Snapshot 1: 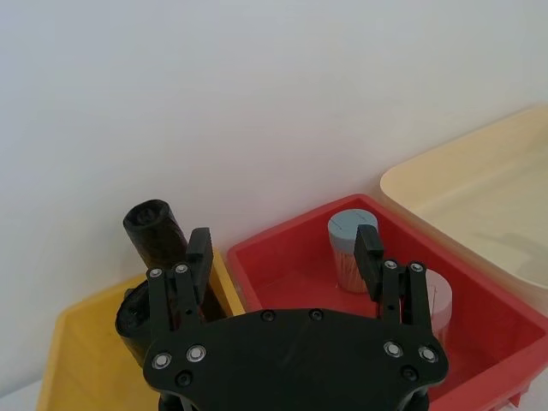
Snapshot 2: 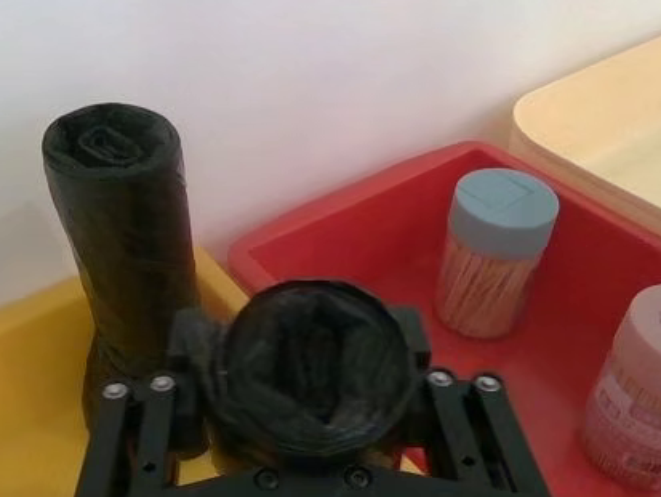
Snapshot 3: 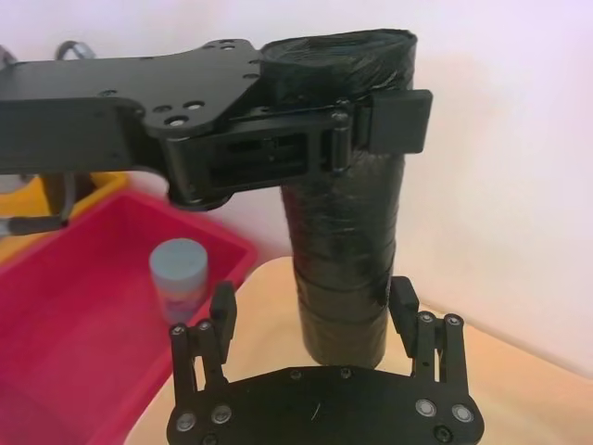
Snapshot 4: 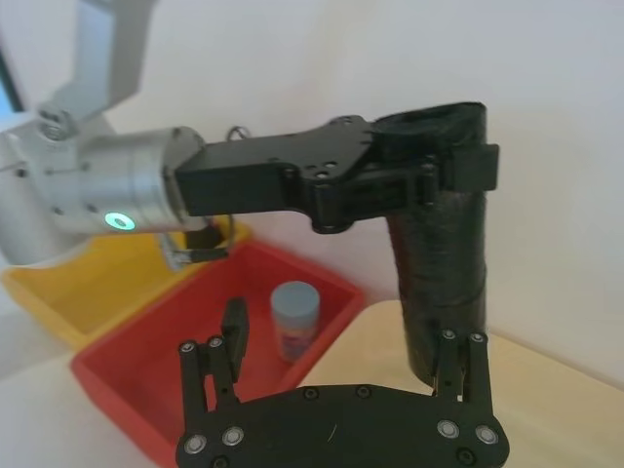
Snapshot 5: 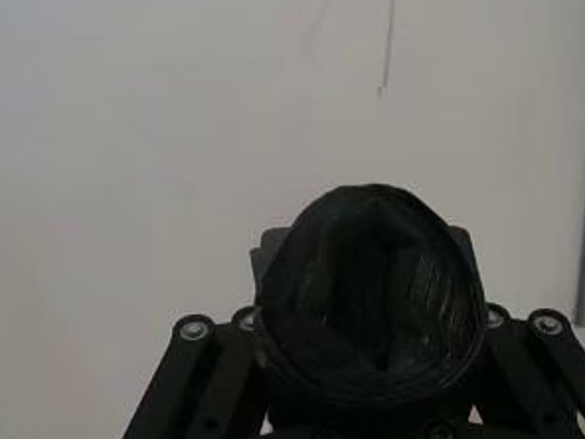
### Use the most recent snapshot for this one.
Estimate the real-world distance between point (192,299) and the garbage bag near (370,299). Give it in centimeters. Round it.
about 20 centimeters

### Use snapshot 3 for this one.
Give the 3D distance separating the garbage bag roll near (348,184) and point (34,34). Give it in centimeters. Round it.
about 43 centimeters

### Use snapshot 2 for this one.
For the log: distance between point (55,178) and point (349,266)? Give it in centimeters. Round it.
about 20 centimeters

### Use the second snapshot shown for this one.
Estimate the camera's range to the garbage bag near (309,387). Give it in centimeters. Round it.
about 14 centimeters

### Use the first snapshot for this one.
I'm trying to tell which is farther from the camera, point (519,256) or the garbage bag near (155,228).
point (519,256)

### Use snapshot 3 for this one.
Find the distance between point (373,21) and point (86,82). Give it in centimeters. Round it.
about 18 centimeters

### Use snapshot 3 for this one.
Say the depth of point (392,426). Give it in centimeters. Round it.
about 9 centimeters

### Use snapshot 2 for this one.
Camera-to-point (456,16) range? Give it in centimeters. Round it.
about 36 centimeters

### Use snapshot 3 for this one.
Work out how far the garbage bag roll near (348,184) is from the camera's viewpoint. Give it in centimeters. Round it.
about 12 centimeters

